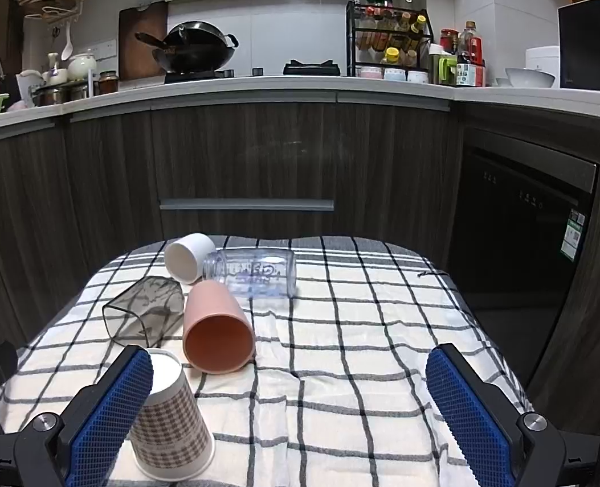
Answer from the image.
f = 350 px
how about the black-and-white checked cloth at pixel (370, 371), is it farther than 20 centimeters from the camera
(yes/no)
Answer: Yes.
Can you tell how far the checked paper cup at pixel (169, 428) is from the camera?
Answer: 21.0 centimeters.
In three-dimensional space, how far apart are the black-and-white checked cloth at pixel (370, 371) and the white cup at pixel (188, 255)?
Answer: 31.1 centimeters.
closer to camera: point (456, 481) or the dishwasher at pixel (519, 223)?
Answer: Point (456, 481).
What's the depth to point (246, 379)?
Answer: 34.2 centimeters.
